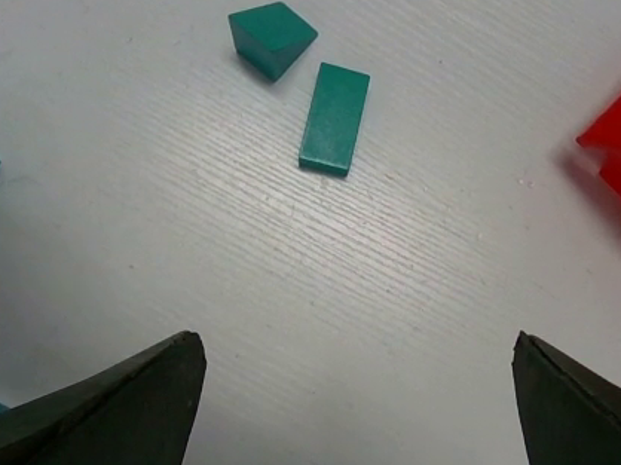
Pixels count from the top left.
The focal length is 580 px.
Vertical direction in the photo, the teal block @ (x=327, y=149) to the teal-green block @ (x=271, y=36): up.
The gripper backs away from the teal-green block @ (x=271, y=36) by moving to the right.
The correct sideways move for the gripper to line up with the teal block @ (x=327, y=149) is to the left.
